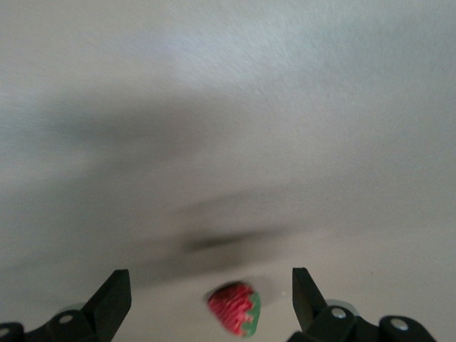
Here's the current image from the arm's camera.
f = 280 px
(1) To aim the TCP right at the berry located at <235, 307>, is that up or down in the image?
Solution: down
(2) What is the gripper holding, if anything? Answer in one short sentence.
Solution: The gripper isn't holding anything; its fingers are open.
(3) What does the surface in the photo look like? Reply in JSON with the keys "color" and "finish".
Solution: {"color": "grey", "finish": "smooth and slightly shiny"}
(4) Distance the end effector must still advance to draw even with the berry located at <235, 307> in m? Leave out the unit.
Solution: 0.014
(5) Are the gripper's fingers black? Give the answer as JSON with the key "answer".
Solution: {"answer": "yes"}
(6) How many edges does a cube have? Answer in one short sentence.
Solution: A cube has twelve edges.
